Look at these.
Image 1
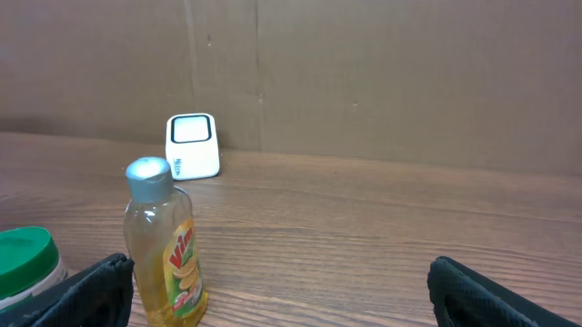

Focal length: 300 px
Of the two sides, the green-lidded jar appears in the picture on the left.
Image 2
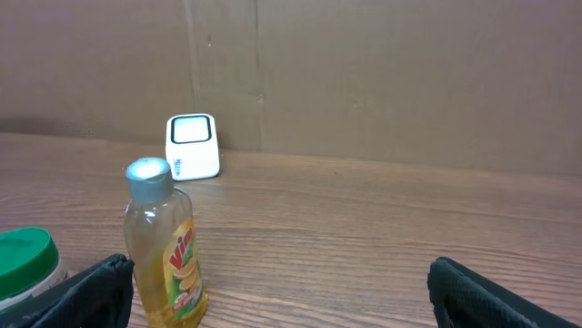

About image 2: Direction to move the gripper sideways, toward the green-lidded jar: left.
